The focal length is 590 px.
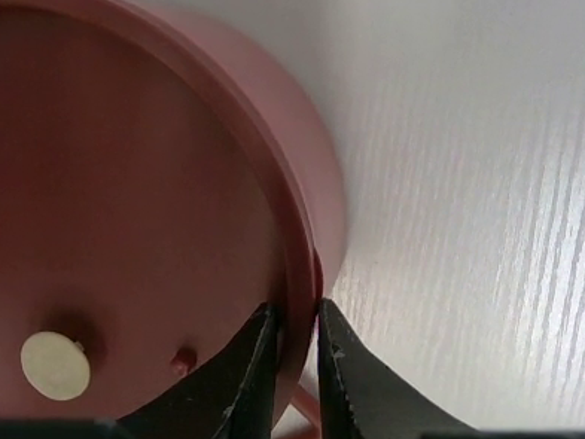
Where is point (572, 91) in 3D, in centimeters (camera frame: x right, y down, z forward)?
(8.6, -3.9, 17.7)

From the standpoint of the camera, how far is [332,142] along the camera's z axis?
0.643 ft

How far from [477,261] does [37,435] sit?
180 millimetres

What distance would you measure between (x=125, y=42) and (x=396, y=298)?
12.4 cm

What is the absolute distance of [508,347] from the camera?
0.660 ft

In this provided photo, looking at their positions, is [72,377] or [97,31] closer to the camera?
[97,31]

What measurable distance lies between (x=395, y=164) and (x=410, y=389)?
11.6cm

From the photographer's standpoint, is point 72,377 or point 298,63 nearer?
point 72,377

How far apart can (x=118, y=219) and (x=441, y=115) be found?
0.105 meters

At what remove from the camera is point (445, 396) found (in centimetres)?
21.1

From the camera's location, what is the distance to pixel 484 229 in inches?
7.59

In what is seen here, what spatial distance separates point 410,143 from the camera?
0.191 metres

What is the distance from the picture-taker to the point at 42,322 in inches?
6.31

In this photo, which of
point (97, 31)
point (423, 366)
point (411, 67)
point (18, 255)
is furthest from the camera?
point (423, 366)

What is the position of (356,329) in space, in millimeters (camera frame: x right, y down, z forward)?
(23, 40, 211)

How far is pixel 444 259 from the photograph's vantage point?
198 millimetres

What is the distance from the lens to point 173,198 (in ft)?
0.468

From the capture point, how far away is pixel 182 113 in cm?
13.5

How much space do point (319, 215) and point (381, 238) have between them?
0.033 meters

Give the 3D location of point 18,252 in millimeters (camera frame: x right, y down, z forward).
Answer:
(-73, 9, 156)

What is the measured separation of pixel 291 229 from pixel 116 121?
0.049 meters

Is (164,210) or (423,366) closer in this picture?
(164,210)

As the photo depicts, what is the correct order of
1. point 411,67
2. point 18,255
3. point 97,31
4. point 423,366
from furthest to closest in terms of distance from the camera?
point 423,366
point 411,67
point 18,255
point 97,31
